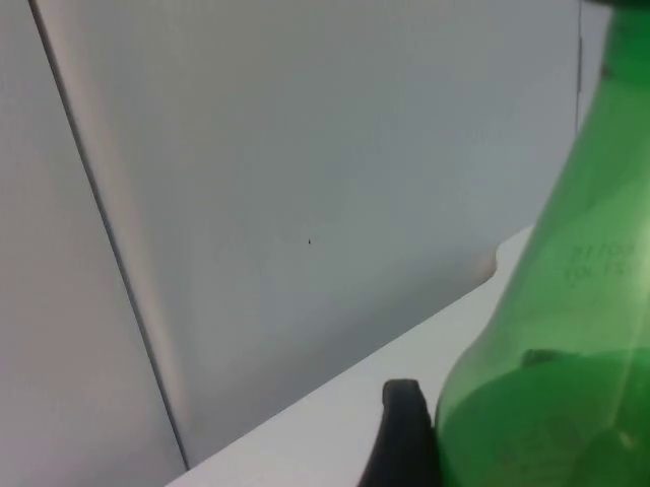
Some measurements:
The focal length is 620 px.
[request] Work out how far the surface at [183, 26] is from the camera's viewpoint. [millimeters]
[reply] About 290 millimeters.
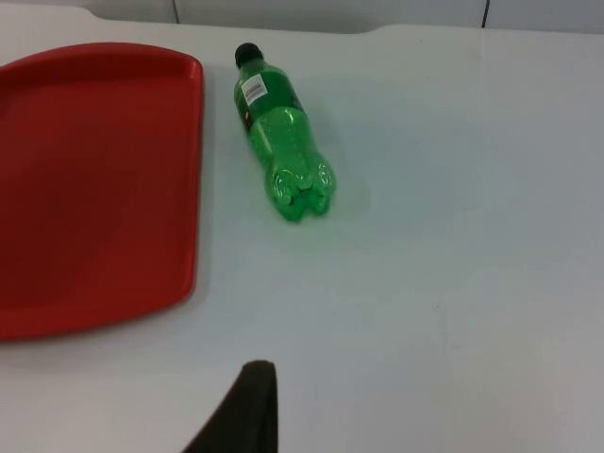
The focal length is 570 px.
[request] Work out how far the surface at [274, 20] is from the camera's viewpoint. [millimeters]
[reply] About 755 millimeters.
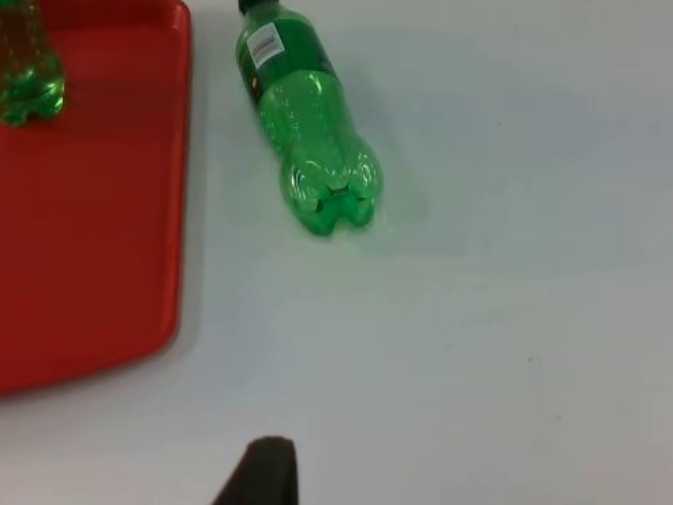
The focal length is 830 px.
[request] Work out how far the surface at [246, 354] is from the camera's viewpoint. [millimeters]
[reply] About 461 millimeters.
